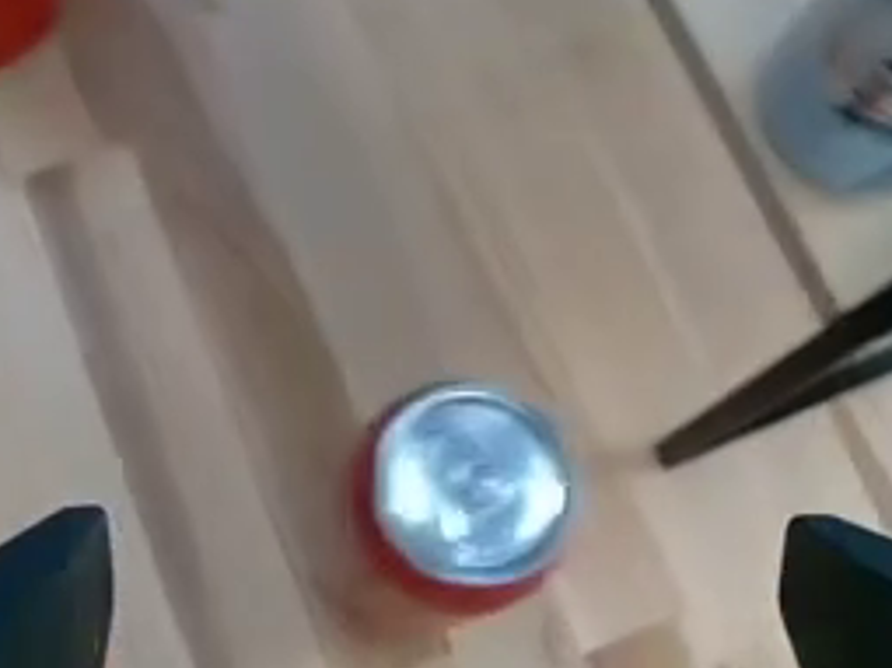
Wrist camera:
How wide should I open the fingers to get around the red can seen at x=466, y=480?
5.9 centimetres
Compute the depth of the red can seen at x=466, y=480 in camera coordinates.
30.1 centimetres
